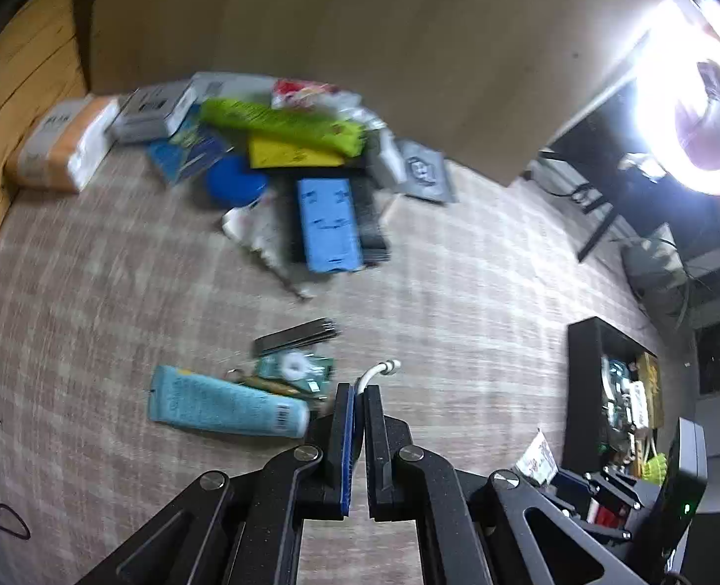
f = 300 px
Looking through the camera, the spot at pixel [501, 421] is about 9.2 inches away.
The camera's distance to the spot at pixel [493, 98] is greater than its distance to the spot at pixel [270, 424] by 3.5 inches.
The depth of the spot at pixel [198, 433] is 6.1 inches.
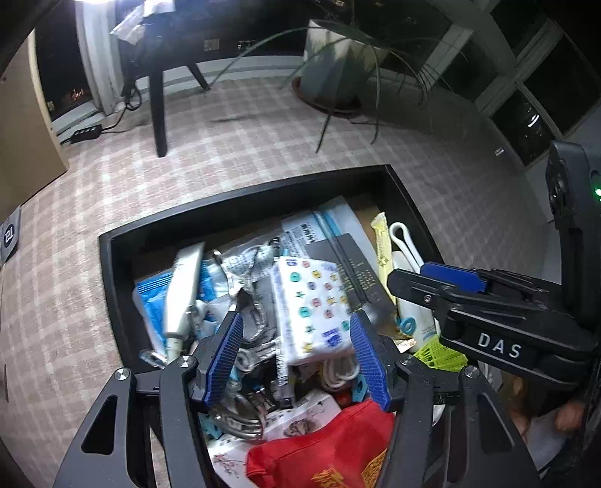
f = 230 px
Looking through the camera, the spot at pixel [408, 150] is about 14.3 inches away.
The camera's distance to the spot at pixel [216, 288] is greater than its distance to the spot at pixel [209, 353] by 4.1 inches.
The depth of the spot at pixel [424, 96] is 20.6 inches.
